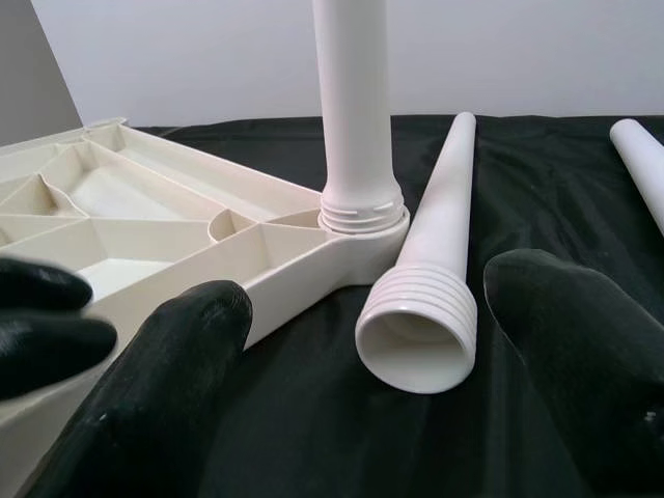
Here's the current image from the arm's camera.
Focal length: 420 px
[INFO] farther one between the loose threaded leg at pixel [430, 271] and the surface at [574, 229]: The surface at [574, 229].
[INFO] the surface at [110, 239] range from camera: 293 mm.
[INFO] Distance (the loose threaded leg at pixel [430, 271], the surface at [574, 229]): 166 mm.
[INFO] the surface at [591, 120] / the surface at [60, 170] distance: 586 mm.
[INFO] the surface at [541, 322] distance from viewpoint: 77 mm.
[INFO] the surface at [60, 170] depth estimate: 441 mm.
[INFO] range to the surface at [107, 385]: 62 mm.
[INFO] camera distance difference the surface at [591, 120] vs the surface at [103, 257]: 175 mm.
